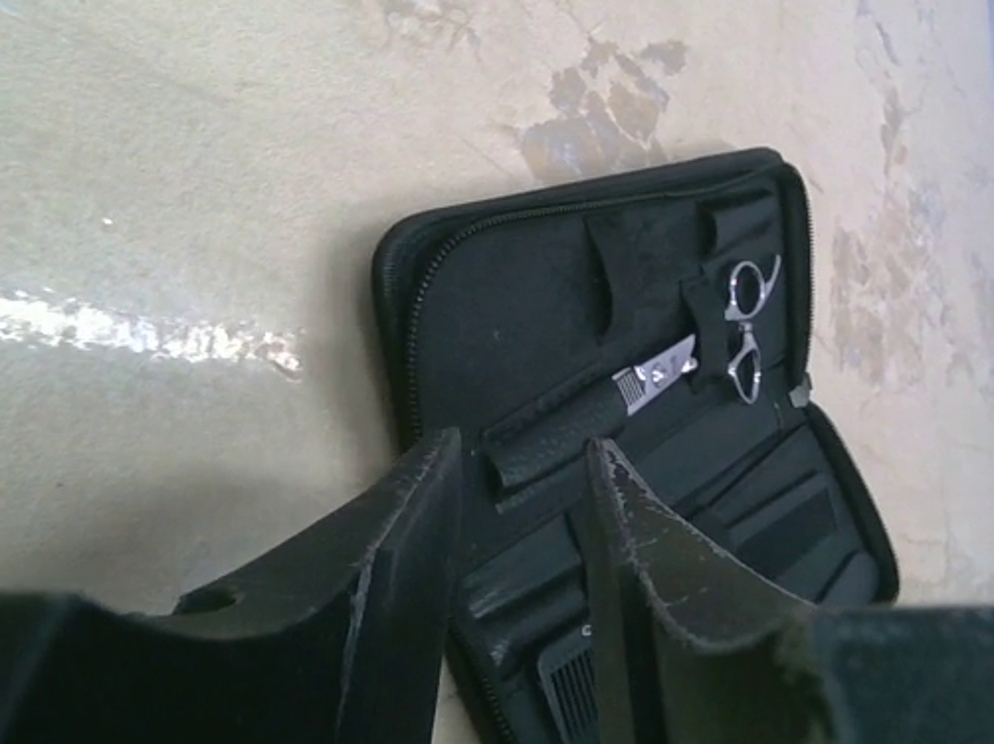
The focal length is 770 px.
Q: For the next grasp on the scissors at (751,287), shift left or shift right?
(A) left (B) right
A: B
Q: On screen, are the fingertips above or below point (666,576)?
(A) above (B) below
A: A
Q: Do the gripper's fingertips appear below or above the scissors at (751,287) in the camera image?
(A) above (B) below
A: B
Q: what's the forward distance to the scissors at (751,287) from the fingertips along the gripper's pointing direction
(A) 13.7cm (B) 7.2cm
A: A
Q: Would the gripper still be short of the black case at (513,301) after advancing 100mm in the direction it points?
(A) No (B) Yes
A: A
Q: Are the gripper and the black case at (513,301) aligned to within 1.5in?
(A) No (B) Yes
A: B
